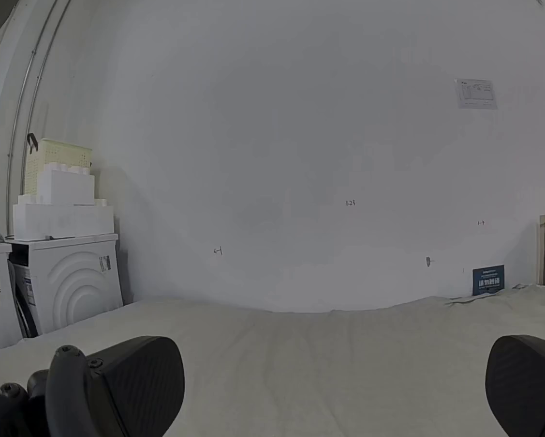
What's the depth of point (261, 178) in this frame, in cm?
Close to 127 cm.

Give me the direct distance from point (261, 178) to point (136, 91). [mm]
Around 1044 mm.

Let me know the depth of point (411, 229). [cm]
108 cm from the camera.

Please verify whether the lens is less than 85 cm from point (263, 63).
no

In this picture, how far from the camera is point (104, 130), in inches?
62 in from the camera.

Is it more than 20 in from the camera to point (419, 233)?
yes

